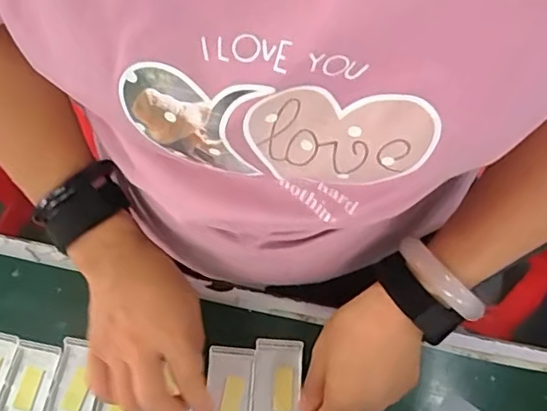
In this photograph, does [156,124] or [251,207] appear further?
[251,207]

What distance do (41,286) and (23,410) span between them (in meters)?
0.109

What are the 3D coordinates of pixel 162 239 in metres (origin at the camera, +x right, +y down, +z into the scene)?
(-0.091, 0.028, 0.440)

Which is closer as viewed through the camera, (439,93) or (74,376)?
(439,93)

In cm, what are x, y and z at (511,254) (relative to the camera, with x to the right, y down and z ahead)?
(15.4, 3.3, 37.0)

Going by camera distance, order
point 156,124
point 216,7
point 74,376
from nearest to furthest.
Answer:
point 216,7 → point 156,124 → point 74,376

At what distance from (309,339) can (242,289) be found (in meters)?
0.075

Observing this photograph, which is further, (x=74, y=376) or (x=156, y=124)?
(x=74, y=376)

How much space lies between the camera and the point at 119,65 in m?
0.229

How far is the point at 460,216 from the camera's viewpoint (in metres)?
0.378

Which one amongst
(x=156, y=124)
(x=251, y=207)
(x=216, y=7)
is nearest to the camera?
(x=216, y=7)

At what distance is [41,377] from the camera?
43.9 cm

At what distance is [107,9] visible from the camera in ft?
0.709

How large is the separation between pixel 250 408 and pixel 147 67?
1.001 ft

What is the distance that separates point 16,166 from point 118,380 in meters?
0.162

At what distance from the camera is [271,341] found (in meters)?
0.458

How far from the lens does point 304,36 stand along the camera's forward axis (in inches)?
8.23

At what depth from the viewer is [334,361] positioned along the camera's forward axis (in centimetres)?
38.4

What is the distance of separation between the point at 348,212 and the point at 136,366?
186 millimetres

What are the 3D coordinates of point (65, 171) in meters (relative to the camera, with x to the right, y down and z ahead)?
(-0.147, -0.024, 0.383)

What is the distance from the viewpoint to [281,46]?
0.214 metres

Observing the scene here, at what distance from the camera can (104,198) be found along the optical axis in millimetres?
386

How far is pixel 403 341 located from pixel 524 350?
16.2 centimetres
